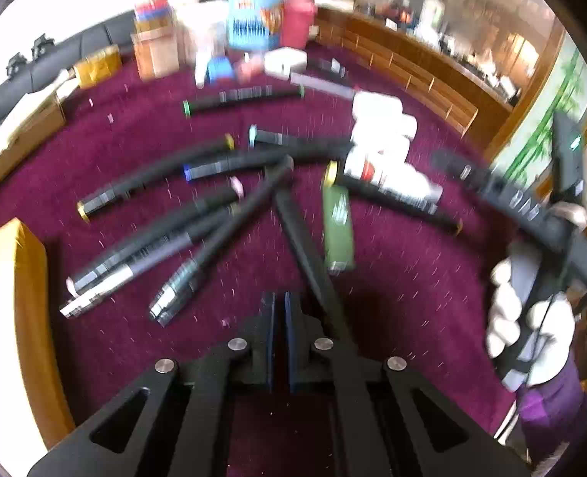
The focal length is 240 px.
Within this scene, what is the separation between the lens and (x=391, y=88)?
31.1 centimetres

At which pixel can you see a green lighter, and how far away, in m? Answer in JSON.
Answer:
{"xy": [339, 226], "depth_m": 0.162}

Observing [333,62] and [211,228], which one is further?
[333,62]

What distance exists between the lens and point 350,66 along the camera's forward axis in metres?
0.339

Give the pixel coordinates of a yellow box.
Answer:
(10, 311)

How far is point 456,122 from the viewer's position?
26.12 inches

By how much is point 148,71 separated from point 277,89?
0.217 metres

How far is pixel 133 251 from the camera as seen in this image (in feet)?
0.420

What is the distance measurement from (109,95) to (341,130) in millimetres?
350

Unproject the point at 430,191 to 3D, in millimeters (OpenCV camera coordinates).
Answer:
(129, -43, 192)

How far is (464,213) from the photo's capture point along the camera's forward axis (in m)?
0.219

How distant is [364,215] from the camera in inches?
7.36

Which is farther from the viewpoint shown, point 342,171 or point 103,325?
point 342,171

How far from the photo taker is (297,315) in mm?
95

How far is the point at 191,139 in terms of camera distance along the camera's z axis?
0.199 meters

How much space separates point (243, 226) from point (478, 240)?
244 millimetres

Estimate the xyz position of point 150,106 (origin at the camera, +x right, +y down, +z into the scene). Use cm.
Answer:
(-17.5, -16.4, 22.1)

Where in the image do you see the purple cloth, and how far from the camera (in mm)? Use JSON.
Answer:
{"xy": [387, 276], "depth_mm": 163}

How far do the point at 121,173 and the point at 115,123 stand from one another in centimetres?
10.2

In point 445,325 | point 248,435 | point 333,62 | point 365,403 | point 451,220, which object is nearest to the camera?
point 365,403
